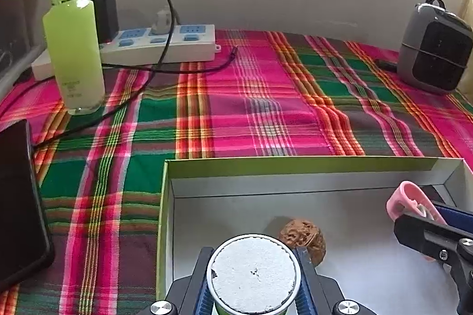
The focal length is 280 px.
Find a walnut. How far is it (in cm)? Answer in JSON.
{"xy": [305, 237], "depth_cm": 14.4}
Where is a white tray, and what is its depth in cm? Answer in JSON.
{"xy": [451, 174], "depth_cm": 20.5}
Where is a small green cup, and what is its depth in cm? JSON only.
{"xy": [252, 286], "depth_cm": 9.2}
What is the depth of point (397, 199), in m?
0.147
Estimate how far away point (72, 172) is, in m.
0.182
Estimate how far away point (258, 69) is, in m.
0.309
